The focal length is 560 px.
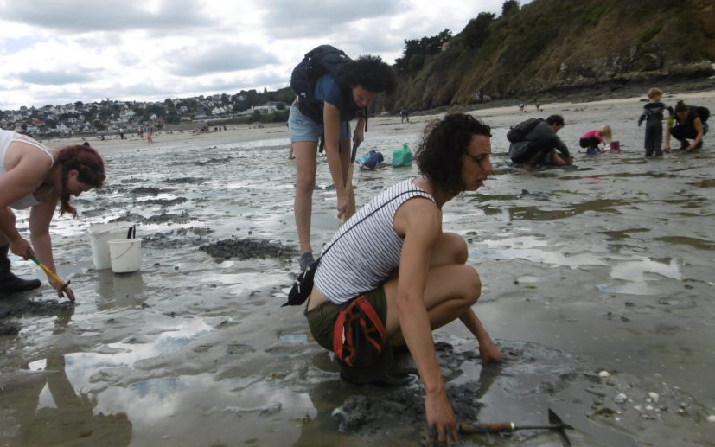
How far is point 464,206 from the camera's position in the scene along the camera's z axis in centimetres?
714

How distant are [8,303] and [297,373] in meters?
2.80

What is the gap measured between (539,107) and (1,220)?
120 ft

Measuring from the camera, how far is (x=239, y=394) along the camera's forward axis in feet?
8.61

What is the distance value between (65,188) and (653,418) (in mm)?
3648

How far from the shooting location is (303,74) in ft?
14.7

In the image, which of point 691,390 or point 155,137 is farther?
point 155,137

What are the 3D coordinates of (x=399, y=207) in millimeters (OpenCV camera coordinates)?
(178, -72, 2439)

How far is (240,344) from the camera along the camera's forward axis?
10.5ft

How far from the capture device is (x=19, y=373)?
116 inches

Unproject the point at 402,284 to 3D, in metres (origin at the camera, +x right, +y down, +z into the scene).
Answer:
(0.17, 0.24, 2.22)

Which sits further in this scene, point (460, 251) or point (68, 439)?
point (460, 251)

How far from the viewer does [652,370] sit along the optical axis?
269 centimetres

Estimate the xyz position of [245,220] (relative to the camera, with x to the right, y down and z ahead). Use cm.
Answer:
(-142, -4, 701)

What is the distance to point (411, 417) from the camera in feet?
7.86

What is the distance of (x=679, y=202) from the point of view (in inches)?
247

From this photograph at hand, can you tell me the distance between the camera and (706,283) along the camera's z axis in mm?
3746

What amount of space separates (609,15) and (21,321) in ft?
164

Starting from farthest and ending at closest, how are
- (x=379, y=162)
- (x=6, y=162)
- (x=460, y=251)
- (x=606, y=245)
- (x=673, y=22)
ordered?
1. (x=673, y=22)
2. (x=379, y=162)
3. (x=606, y=245)
4. (x=6, y=162)
5. (x=460, y=251)

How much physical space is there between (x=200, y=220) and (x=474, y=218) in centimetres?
340

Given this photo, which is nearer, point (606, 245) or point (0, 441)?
point (0, 441)

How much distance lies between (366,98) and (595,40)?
46728 mm

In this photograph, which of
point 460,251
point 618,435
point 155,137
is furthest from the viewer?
point 155,137
